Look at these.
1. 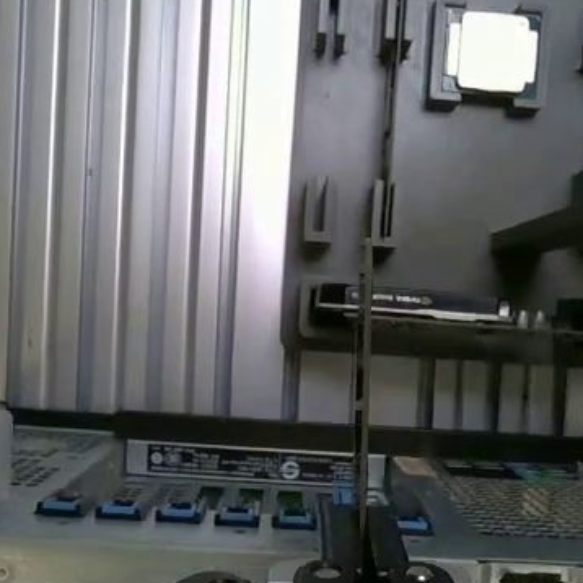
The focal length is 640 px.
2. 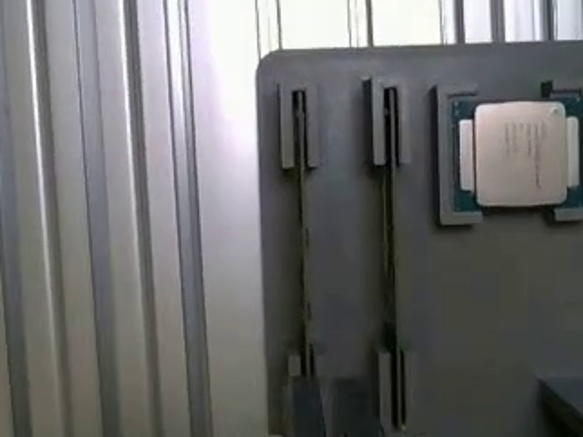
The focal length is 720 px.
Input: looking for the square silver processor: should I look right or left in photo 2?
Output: right
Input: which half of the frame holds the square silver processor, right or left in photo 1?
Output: right
